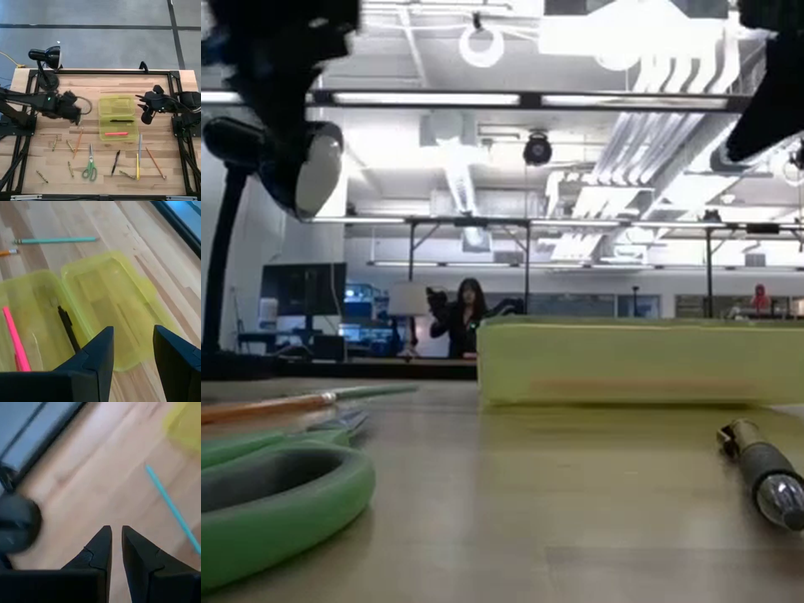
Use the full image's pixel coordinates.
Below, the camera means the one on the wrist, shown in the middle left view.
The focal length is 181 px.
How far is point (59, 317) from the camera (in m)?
0.316
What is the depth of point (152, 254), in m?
0.406
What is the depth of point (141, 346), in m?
0.306
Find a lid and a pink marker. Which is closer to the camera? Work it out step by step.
Lid: pixel (112, 299), depth ≈ 34.4 cm
Pink marker: pixel (16, 338), depth ≈ 28.8 cm
Depths: 28.8 < 34.4
Closer: pink marker
